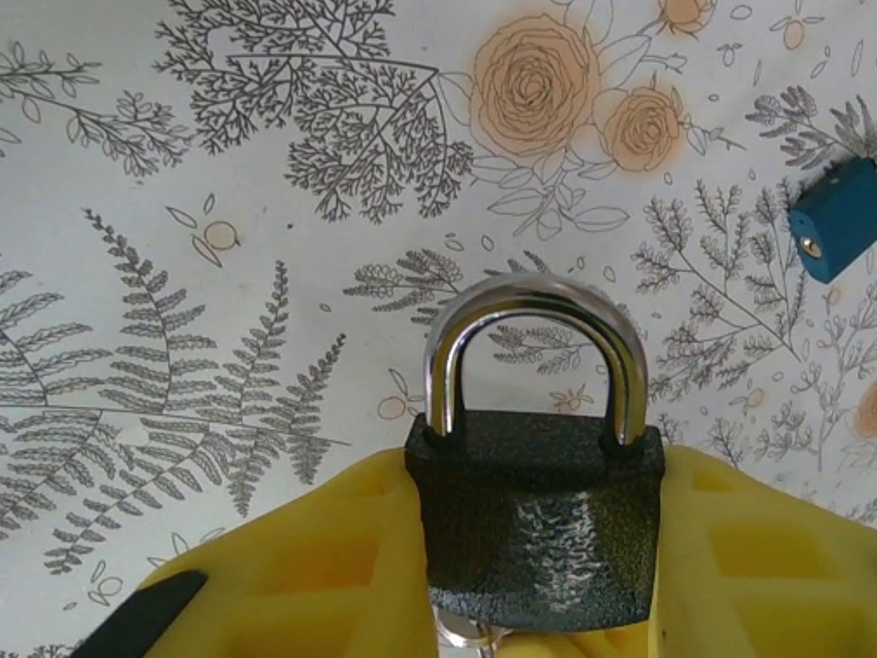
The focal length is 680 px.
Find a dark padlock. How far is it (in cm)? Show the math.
Pixel: (539, 501)
Edge pixels: (406, 452), (662, 452)
Apparent size = 662 - 406 = 256 px
True size ≈ 3.3 cm
Distance from the camera = focal length × true size / apparent size = 680 × 3.3 / 256 = 8.8 cm
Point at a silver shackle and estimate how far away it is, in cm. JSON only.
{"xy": [510, 295], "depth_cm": 8.1}
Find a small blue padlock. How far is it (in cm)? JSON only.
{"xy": [841, 217], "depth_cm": 25.0}
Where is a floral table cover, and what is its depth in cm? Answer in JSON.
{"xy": [309, 78], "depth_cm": 16.2}
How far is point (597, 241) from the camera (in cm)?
21.8
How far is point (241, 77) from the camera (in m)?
0.15
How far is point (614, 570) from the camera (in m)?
0.09
